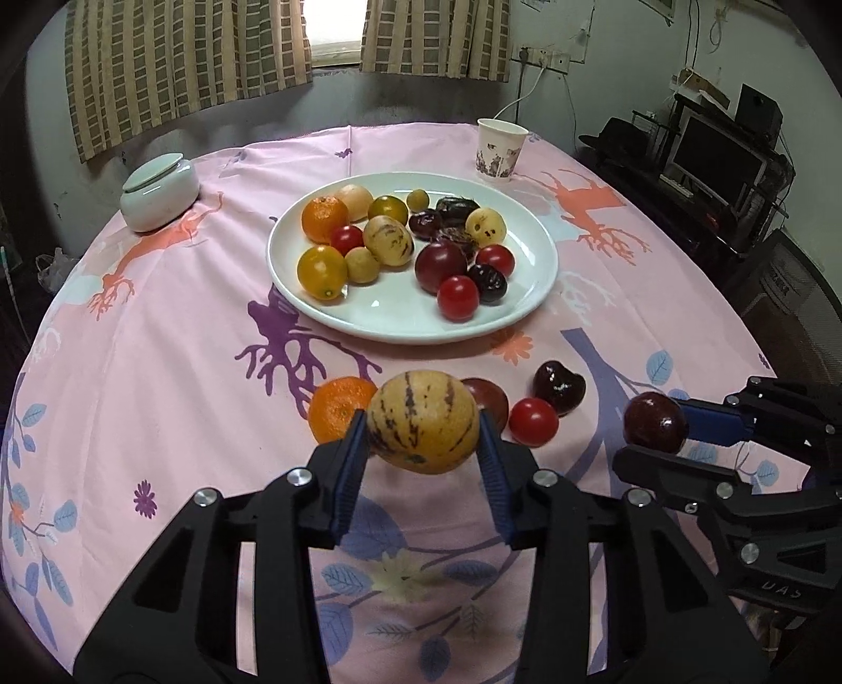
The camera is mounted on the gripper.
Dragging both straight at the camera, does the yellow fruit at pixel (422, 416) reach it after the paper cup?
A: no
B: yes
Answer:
A
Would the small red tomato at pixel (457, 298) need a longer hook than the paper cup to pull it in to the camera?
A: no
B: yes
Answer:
A
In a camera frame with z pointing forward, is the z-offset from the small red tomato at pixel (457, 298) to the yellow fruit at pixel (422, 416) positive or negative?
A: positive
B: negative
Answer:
B
